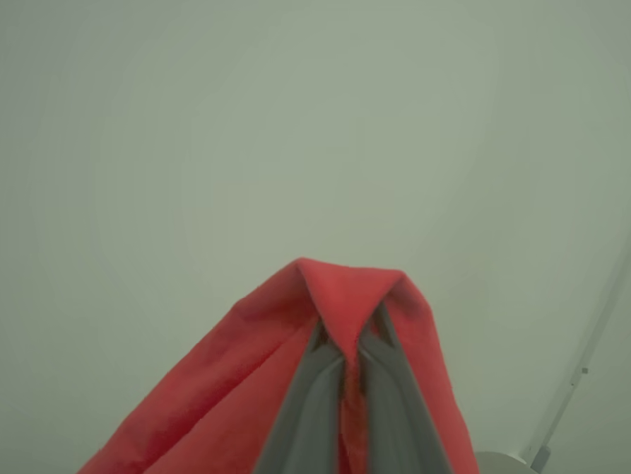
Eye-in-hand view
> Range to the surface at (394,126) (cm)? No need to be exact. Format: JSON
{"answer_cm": 53}
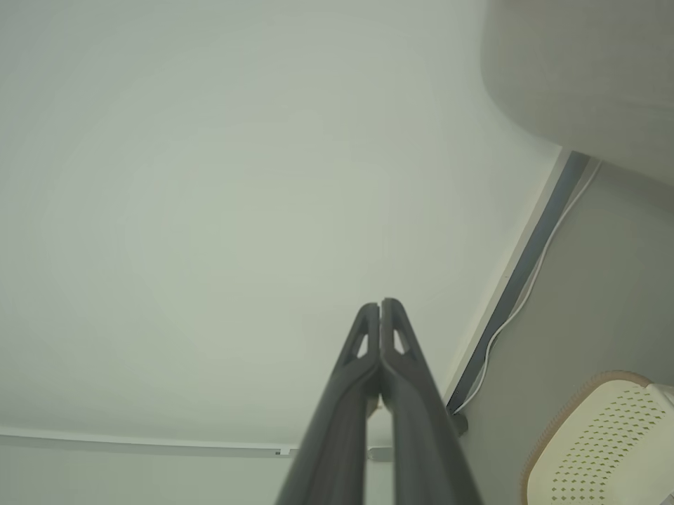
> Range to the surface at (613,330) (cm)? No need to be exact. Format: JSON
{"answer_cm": 52}
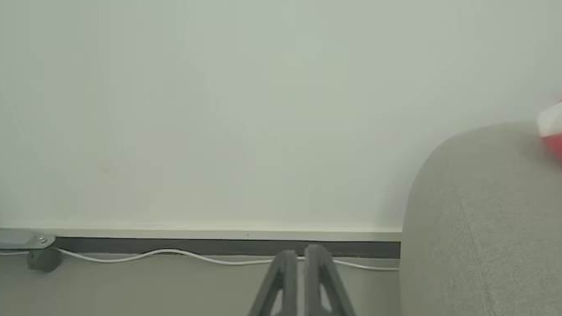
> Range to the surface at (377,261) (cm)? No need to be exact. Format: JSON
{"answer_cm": 82}
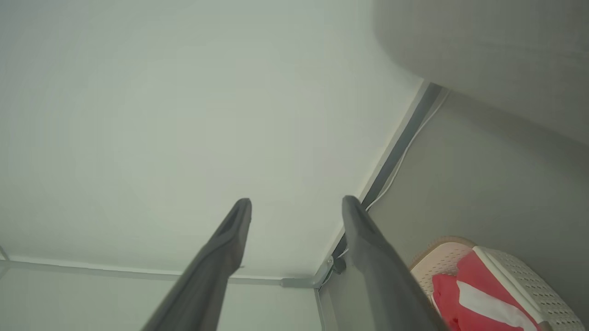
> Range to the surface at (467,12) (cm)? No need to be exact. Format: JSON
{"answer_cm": 20}
